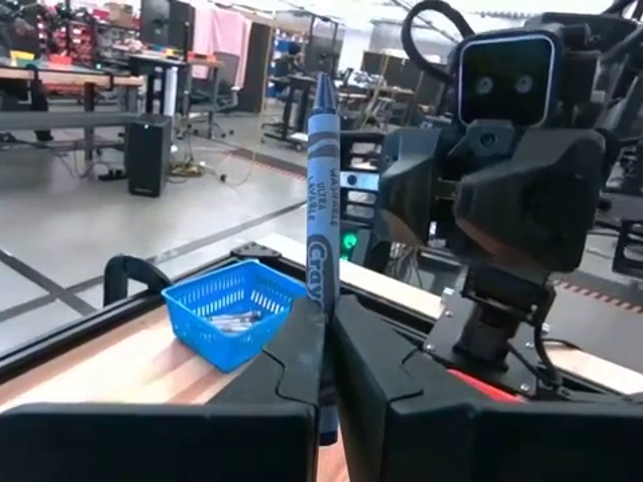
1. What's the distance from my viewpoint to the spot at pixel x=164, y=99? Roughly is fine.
165 in
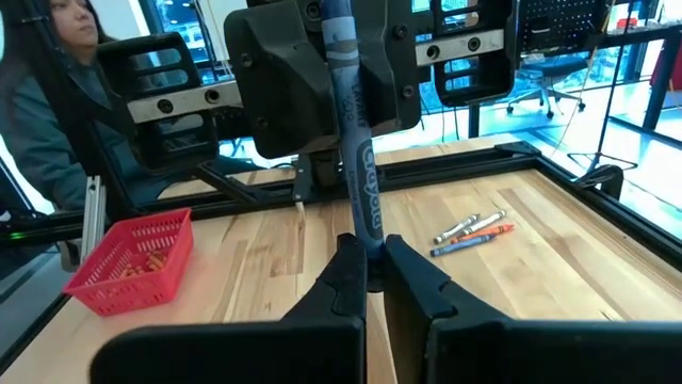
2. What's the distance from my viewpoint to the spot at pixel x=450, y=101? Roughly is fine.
7 in
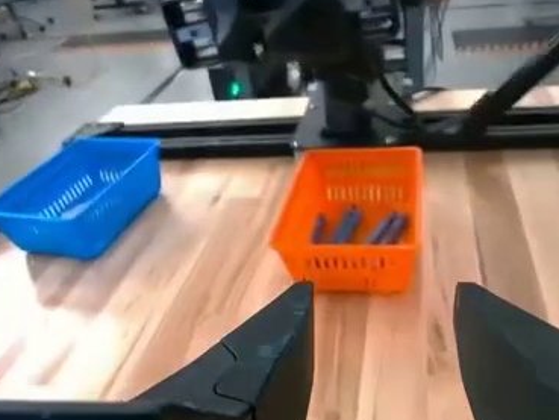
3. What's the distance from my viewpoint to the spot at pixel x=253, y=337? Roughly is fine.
3 in
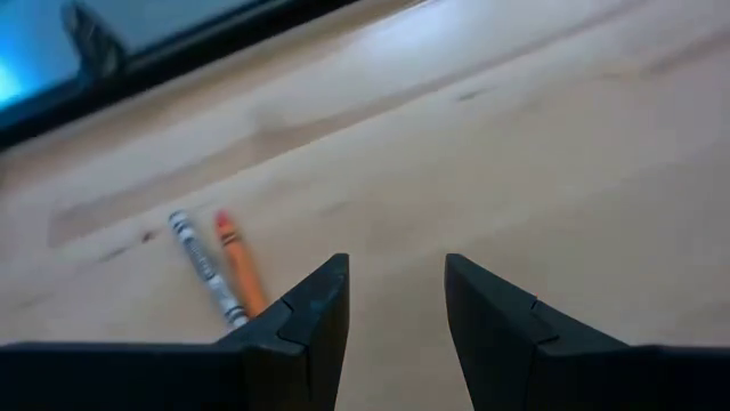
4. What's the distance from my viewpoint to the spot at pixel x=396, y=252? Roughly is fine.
7 in
